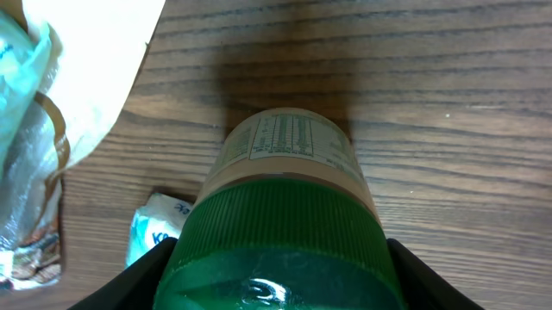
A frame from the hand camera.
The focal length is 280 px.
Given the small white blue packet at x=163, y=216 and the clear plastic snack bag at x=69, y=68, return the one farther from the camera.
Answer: small white blue packet
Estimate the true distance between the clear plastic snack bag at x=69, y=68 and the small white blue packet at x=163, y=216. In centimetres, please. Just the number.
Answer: 8.0
